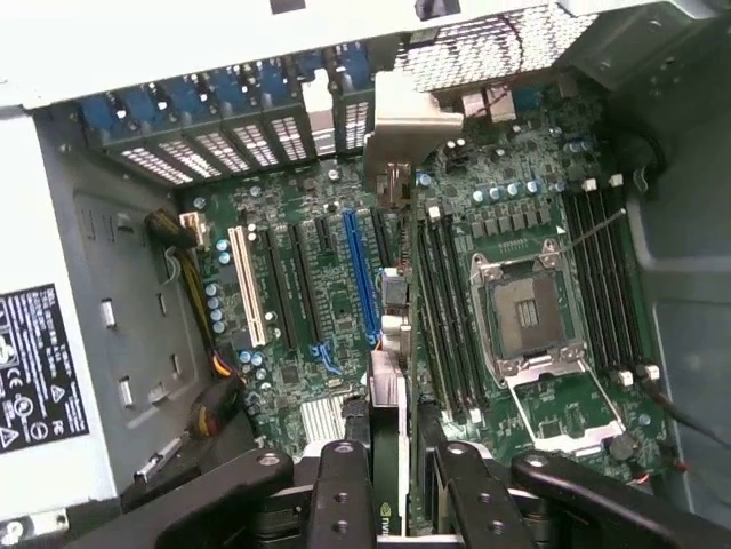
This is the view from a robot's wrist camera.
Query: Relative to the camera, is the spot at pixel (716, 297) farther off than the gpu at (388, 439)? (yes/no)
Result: yes
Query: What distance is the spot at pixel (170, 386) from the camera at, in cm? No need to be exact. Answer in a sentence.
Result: The camera sees the spot at pixel (170, 386) at a depth of 26cm.
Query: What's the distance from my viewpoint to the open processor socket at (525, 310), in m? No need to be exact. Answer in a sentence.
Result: The z-distance from the camera to the open processor socket at (525, 310) is 0.34m.
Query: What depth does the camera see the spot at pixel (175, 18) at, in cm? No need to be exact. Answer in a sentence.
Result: The distance from the camera to the spot at pixel (175, 18) is 18cm.
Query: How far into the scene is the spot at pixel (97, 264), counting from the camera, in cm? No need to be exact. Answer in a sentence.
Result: Measured from the camera, the spot at pixel (97, 264) is 21cm away.
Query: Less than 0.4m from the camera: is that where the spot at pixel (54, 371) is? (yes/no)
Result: yes
